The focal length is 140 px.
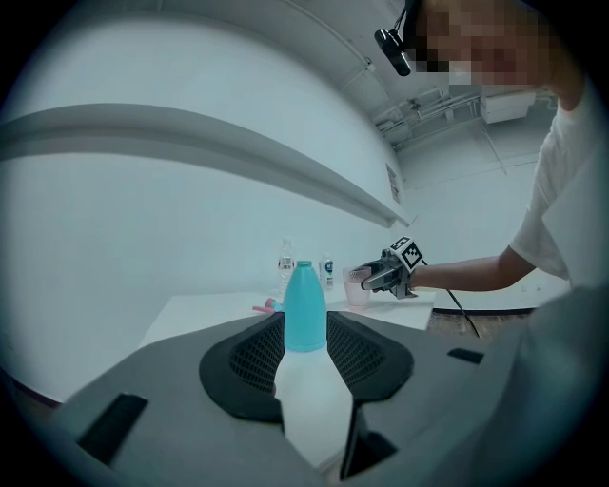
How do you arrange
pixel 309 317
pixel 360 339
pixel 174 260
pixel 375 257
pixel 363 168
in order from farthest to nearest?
1. pixel 375 257
2. pixel 363 168
3. pixel 174 260
4. pixel 309 317
5. pixel 360 339

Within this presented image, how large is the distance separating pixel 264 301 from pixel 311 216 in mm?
607

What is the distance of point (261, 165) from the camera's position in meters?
0.712

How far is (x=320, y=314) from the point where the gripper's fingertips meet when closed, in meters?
0.114

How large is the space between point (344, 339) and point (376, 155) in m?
1.999

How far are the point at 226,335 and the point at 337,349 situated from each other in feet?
0.255

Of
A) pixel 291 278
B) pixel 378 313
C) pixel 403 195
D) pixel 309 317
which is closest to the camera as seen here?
pixel 309 317

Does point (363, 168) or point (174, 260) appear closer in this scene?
point (174, 260)

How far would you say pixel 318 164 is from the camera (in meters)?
0.790

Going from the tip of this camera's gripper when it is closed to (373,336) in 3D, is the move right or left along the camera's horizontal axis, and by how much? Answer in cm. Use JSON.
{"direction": "right", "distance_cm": 2.8}

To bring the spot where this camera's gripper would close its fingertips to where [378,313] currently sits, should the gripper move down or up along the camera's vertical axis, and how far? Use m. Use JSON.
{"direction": "down", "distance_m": 0.130}

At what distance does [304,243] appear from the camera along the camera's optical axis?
2.782 ft

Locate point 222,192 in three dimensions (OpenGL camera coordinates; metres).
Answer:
(-0.376, 0.229, -0.580)

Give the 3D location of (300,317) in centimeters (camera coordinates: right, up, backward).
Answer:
(-0.7, -11.0, -19.9)

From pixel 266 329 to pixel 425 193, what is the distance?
290.1 cm

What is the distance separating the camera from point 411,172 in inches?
83.07

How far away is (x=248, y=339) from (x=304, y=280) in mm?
149

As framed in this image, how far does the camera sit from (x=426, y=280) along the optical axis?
0.319 m

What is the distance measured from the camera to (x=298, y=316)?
200mm

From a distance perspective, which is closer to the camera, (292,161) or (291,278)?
(291,278)

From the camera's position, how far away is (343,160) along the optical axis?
0.965 m

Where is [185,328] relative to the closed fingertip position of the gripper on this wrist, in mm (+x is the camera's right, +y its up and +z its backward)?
(-246, -117, -100)

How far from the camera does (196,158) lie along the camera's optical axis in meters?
0.505

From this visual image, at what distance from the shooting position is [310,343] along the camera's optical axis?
191mm

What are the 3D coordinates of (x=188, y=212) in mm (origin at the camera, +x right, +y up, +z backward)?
(-475, 125, -488)

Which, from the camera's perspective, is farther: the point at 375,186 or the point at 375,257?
the point at 375,257

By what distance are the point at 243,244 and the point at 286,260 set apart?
0.805 feet
